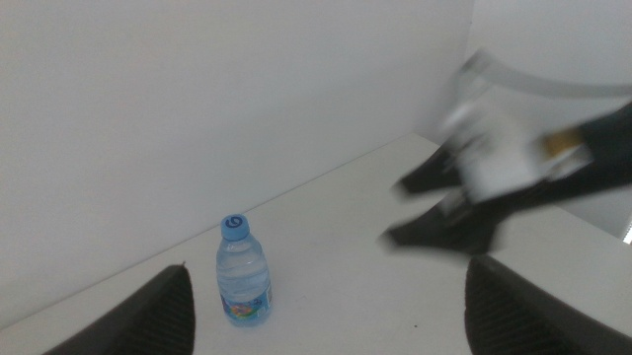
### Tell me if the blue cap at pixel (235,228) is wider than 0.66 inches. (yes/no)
Yes

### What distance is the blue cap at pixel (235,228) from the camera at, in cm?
Around 49.3 centimetres.

